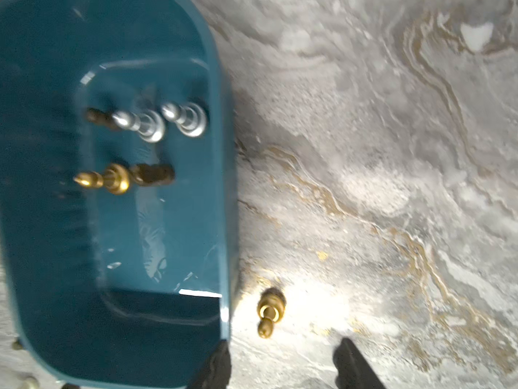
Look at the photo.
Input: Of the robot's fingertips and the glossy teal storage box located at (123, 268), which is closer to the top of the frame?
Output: The glossy teal storage box located at (123, 268).
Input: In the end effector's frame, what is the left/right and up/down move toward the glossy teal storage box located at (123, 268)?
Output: 155 mm left and 58 mm down.
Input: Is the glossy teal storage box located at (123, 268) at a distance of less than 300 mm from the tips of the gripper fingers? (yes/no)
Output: Yes.
